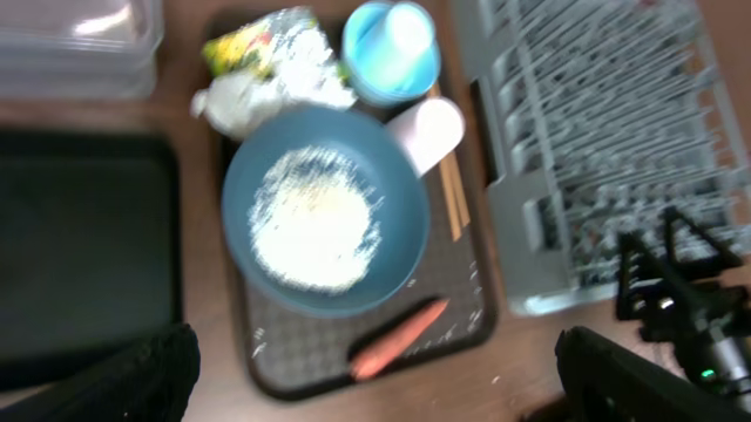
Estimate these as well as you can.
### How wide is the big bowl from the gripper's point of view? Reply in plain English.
That'd be about 7.9 in.

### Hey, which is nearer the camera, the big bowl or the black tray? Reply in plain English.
The black tray is closest.

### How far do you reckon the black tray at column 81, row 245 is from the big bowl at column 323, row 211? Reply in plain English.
8.2 in or so.

